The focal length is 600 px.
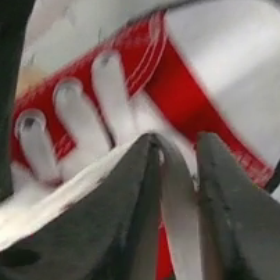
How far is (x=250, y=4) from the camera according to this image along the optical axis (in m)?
0.20

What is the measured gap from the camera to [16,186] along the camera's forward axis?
0.19m

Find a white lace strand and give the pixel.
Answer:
[175, 212]

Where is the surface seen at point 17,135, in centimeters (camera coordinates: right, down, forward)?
(-3.9, -0.2, 19.9)

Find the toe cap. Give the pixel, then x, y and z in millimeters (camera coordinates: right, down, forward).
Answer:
(232, 60), at (31, -27, 198)

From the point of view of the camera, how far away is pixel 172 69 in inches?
7.86

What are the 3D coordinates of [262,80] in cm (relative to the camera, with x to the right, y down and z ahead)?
(4.1, -2.0, 19.7)

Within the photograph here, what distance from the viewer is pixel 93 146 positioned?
196mm

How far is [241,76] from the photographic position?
0.20 metres

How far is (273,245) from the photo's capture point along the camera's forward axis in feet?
0.27

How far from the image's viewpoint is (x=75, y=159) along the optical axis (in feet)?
0.64

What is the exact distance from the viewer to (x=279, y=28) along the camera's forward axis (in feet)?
0.66

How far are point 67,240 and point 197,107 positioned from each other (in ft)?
0.39
